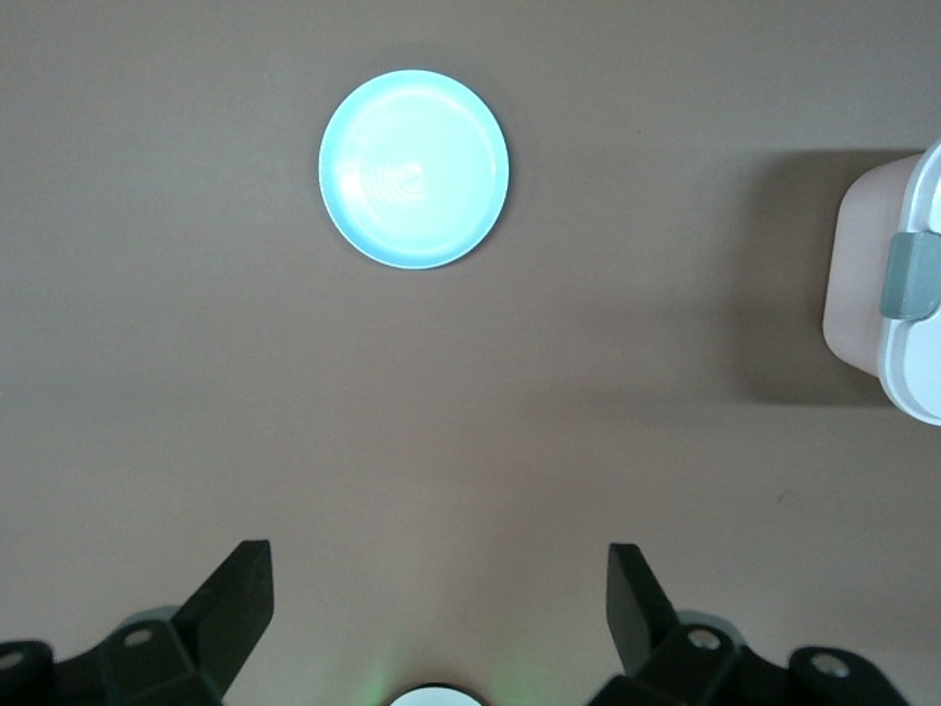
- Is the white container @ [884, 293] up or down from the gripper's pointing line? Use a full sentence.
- To aim directly at the white container @ [884, 293], the end effector must shift, in its own frame, up.
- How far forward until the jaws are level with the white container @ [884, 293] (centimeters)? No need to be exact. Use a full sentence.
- Along the tool axis, the white container @ [884, 293] sits beyond the tool tip by 28 cm.
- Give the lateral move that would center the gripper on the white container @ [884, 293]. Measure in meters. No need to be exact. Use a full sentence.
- In the left-right direction, the white container @ [884, 293] is displaced from the claw by 0.33 m right.
